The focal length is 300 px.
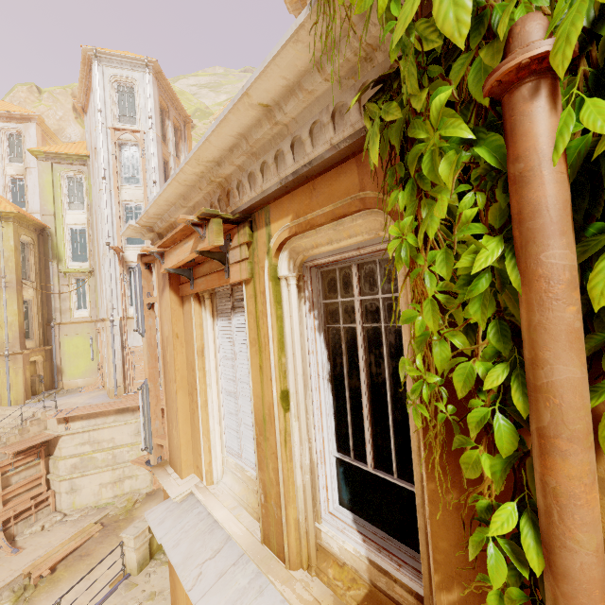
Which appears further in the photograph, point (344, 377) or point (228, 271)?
point (228, 271)

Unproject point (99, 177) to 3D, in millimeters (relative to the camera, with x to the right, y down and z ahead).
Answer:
(-12160, -7511, 18141)

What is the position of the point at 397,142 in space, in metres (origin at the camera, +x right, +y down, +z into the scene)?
(0.47, -0.79, 1.49)

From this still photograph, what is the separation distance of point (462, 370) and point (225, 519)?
13.7 feet

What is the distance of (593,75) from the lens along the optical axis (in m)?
0.91

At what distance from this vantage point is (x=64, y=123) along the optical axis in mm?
37938

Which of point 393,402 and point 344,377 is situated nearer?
point 393,402

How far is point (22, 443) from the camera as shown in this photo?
46.5 ft

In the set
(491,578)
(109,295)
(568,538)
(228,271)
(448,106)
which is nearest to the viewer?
(568,538)

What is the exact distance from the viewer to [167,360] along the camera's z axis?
5.42 meters

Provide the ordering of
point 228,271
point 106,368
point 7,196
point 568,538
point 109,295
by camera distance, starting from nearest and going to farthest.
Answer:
point 568,538 → point 228,271 → point 109,295 → point 106,368 → point 7,196

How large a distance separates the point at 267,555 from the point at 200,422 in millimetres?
2161

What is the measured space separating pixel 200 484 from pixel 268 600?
221cm

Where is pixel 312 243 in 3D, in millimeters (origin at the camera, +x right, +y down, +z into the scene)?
(95, -566, 2896)

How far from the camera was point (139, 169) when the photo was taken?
1939 cm

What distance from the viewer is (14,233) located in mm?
18359

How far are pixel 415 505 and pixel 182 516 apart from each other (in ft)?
12.3

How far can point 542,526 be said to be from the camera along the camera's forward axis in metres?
1.01

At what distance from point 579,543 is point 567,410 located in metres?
0.40

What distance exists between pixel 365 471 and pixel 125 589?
10062 millimetres

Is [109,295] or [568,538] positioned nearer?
[568,538]

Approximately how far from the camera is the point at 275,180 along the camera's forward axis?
110 inches

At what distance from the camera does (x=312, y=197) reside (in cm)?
266
